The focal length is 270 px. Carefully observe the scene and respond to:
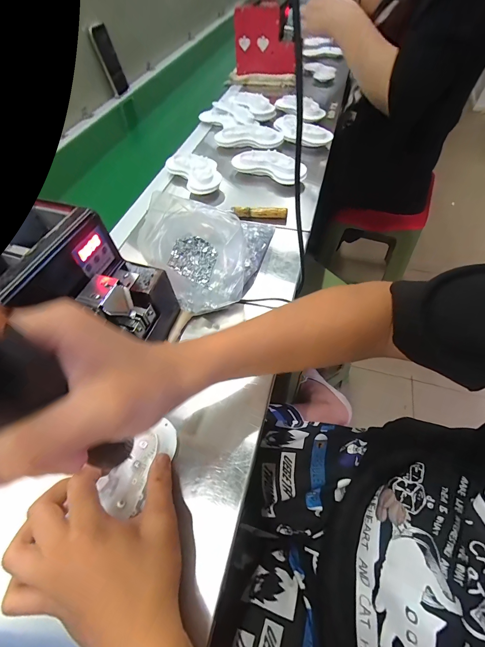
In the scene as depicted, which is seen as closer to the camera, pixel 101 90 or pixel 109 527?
pixel 109 527

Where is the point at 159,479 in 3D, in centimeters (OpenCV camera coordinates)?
(-7.4, 13.9, 24.5)

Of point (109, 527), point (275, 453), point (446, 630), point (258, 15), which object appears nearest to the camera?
point (109, 527)

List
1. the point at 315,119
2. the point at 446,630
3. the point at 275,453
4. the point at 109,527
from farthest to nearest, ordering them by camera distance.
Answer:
the point at 315,119 → the point at 275,453 → the point at 446,630 → the point at 109,527

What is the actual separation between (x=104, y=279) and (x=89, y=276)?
16mm

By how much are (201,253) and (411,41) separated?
2.184 ft

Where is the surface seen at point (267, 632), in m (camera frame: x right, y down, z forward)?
(0.027, 0.340, 0.302)

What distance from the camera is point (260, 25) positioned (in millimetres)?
789

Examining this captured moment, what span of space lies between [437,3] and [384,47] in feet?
0.326

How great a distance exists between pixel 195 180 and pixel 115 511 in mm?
517

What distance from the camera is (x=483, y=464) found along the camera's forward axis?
284 mm

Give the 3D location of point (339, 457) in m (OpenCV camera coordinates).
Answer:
(0.133, 0.184, 0.376)

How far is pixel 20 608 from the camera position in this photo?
0.657 feet

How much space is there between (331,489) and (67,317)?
369 mm

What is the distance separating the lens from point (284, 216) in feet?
1.538

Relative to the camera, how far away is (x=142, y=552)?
0.194 metres

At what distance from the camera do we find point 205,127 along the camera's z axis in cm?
71.6

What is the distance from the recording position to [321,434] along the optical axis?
41.7 cm

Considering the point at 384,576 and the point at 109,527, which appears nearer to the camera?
the point at 109,527

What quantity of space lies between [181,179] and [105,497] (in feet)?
1.821

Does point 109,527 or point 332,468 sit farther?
point 332,468

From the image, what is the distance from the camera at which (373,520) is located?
294 mm

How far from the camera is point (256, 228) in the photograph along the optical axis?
0.431 m
